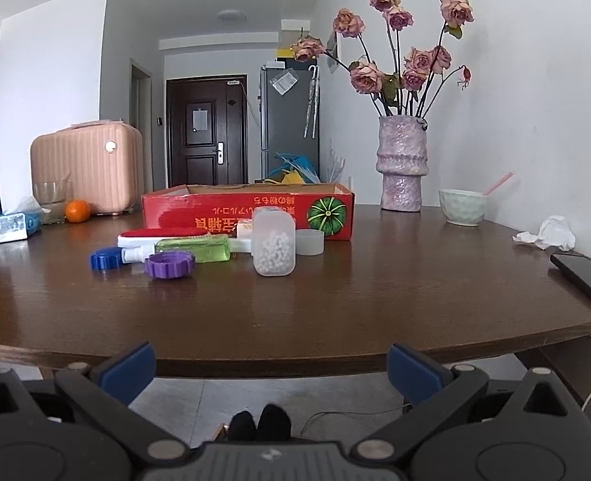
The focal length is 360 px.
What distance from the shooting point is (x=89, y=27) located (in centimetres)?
240.7

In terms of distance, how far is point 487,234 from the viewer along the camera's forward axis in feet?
1.980

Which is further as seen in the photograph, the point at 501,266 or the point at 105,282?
the point at 501,266

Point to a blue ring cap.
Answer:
(107, 259)

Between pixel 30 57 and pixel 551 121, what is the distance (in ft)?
12.570

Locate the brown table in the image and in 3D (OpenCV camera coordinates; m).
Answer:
(368, 299), at (0.065, 0.051, 0.311)

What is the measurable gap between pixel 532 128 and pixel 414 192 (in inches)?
13.62

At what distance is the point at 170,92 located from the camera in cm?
465.1

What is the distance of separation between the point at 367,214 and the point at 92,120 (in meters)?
2.826

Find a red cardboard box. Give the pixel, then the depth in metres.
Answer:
(195, 210), 0.522 metres

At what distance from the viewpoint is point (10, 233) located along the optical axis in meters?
0.550

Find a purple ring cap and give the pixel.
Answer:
[170,265]

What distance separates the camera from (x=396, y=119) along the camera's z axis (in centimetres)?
81.5

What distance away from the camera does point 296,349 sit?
0.227m

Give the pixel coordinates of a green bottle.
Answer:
(195, 248)

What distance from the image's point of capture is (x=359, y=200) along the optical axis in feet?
6.744

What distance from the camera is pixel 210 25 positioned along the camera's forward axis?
3.855 metres

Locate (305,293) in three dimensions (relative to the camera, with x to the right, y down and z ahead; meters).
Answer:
(0.009, 0.049, 0.326)

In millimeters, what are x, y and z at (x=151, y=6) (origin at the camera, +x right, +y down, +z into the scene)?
(-1523, -2597, 3063)

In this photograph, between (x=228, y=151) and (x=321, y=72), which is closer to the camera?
(x=321, y=72)

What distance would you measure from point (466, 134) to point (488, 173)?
0.494 feet

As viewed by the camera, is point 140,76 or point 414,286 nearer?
point 414,286
